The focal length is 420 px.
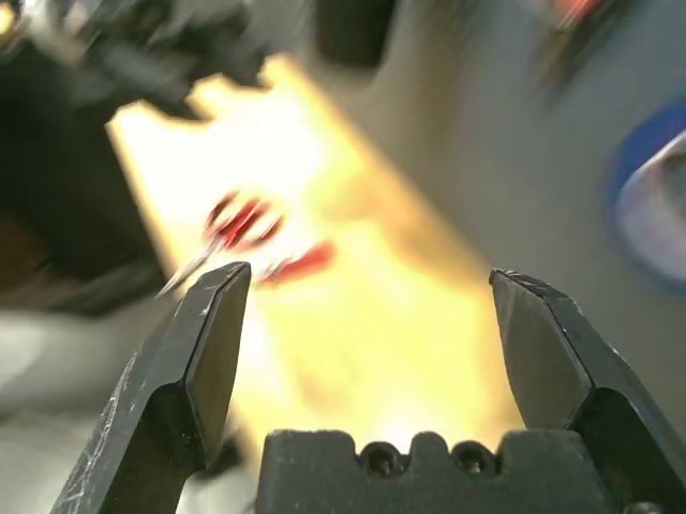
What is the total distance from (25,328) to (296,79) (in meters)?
0.511

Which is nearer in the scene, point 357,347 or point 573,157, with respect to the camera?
point 573,157

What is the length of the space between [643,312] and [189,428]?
0.336 meters

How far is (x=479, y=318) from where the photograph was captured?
0.423m

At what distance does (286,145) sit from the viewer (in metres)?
0.590

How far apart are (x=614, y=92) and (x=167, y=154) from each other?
526 mm

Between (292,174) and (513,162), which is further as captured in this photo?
(292,174)

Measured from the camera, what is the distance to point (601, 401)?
77mm

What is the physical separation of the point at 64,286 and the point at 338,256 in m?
1.040

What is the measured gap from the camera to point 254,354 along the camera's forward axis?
41.2 centimetres

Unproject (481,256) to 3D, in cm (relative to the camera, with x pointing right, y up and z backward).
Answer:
(16.0, 0.1, -45.9)

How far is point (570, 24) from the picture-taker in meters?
0.237

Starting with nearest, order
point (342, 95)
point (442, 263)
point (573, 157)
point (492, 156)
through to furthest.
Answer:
point (573, 157) → point (492, 156) → point (442, 263) → point (342, 95)

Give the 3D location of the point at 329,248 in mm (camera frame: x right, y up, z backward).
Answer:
(-6, 10, -482)

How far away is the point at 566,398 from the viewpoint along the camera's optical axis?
3.29 inches

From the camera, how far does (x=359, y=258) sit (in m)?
0.473

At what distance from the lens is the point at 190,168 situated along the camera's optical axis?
0.571m

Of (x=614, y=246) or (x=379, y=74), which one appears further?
(x=379, y=74)

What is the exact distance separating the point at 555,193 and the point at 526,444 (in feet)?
1.031

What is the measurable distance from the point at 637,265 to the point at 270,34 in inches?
26.50

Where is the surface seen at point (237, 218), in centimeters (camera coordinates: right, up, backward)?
(-11.8, 4.7, -51.3)

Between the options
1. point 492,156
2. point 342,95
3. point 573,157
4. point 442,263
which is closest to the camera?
point 573,157

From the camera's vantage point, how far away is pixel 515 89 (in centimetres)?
31.8
